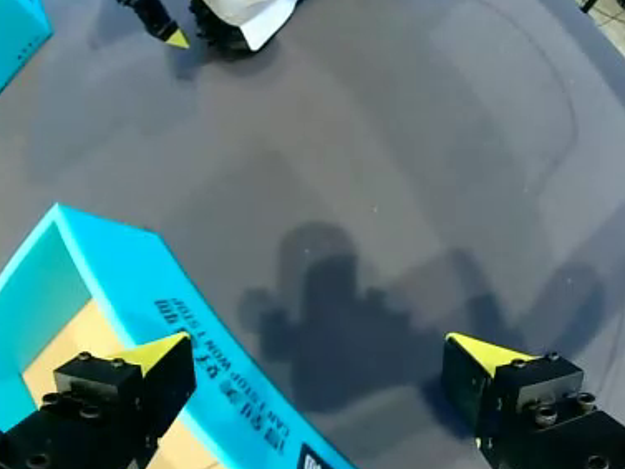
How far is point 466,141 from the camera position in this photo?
31.5 centimetres

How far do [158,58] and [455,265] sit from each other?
1.296 feet

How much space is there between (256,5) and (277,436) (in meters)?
0.383

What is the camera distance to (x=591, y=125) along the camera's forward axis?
30.8 cm

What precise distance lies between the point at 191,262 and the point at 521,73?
411mm

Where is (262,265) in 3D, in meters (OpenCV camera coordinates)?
(-0.044, 0.028, 0.312)

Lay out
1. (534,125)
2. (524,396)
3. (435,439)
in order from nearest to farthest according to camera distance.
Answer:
(524,396), (435,439), (534,125)

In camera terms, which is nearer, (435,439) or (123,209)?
(435,439)

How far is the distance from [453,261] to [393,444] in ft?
0.605

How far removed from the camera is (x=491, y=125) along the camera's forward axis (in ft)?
1.035

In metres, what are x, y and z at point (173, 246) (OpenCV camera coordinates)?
(-0.134, 0.013, 0.319)

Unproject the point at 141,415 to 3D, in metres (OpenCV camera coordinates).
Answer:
(-0.042, 0.045, 0.071)

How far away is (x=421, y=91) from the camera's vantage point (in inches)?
12.74

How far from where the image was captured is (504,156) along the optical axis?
311mm

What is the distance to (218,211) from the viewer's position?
0.320 m

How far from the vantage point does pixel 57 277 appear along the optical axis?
0.761ft

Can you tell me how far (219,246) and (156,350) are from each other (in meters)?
0.229

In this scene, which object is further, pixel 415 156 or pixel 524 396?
pixel 415 156

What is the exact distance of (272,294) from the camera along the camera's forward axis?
1.011 ft

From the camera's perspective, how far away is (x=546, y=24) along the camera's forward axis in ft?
1.071

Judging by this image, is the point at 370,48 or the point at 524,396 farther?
the point at 370,48

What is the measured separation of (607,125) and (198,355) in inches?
19.79

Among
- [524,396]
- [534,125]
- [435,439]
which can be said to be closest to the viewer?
[524,396]
